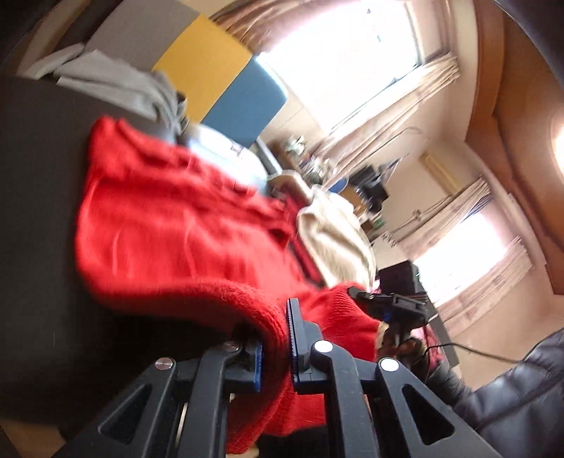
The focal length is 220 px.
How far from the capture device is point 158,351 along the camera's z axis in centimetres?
16.0

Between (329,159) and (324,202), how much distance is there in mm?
1292

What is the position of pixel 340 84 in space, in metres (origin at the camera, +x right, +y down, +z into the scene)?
(0.519, -1.343, 1.387)

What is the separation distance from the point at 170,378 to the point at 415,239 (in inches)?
131.99

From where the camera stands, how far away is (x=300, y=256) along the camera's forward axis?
1.831 feet

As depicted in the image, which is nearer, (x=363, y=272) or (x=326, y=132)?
(x=363, y=272)

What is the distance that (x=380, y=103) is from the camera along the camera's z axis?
1.480 m

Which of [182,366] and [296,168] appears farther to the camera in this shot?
[296,168]

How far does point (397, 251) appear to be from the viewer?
9.401 ft

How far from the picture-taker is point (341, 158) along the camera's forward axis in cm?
177.3

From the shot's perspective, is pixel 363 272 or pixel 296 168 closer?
pixel 363 272

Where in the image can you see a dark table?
(38, 176)

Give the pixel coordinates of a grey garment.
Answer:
(120,88)

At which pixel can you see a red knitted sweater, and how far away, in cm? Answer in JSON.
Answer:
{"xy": [176, 226], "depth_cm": 26.1}

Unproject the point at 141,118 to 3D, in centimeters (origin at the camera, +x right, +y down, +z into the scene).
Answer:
(-31.3, -29.3, 36.4)

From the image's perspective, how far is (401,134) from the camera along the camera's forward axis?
1.943 meters

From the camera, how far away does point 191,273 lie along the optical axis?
0.778ft

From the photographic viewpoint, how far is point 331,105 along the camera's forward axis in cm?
156.1

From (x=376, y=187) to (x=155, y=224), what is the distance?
293.8 centimetres

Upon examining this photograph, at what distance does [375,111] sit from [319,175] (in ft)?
2.877
